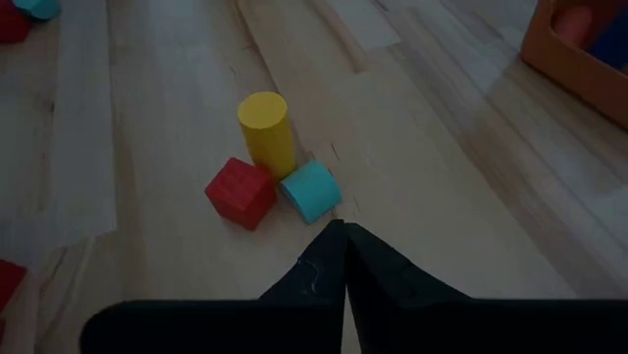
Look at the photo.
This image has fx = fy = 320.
Query: Quick one: in the image, is the small red block near (14, 23) down or up from the smooth yellow cylinder?
Result: up
Query: in this photo, which way does the small red block near (14, 23) have to slide to end up at the smooth yellow cylinder: right or left?
Result: right
Query: To place the small red block near (14, 23) at the light blue block near (310, 190), would a person move it down or up in the picture?
Result: down
